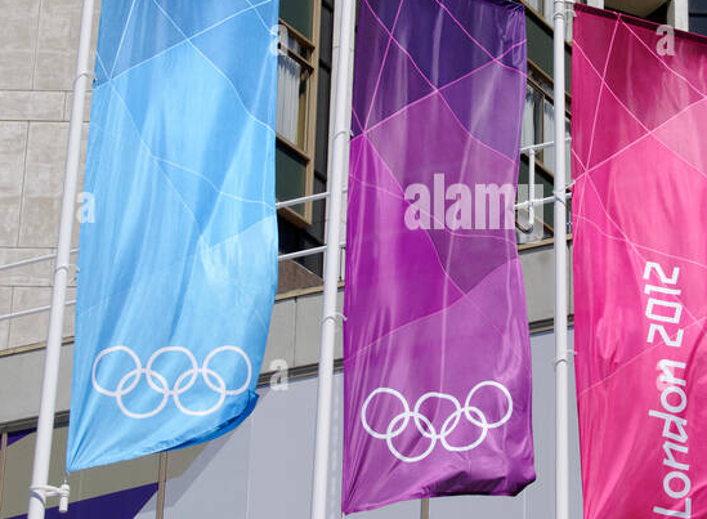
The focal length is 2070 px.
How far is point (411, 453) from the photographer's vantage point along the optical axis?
16.6 meters

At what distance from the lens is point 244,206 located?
57.9 ft

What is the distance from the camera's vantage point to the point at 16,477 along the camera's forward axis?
80.7ft

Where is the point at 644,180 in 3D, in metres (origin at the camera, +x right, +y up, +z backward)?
(2.55, 0.69, -18.07)

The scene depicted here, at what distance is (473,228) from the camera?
1763 centimetres

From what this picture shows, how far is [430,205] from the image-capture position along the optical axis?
58.0 ft

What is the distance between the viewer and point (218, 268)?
682 inches

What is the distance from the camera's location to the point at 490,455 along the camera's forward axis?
54.4 feet

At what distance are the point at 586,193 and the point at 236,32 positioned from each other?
338 cm

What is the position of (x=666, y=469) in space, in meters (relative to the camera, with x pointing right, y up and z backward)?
(2.58, -1.73, -16.93)

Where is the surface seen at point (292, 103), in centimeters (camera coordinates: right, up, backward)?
(-96, 249, -3322)

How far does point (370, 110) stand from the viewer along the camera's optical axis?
18091mm

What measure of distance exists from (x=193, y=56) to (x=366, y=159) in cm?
177

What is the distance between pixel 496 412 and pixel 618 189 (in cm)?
247

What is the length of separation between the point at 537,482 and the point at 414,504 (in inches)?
53.7

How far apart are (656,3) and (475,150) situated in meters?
32.2

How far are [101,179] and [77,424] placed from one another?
2193 mm

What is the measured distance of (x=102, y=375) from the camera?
55.2 ft
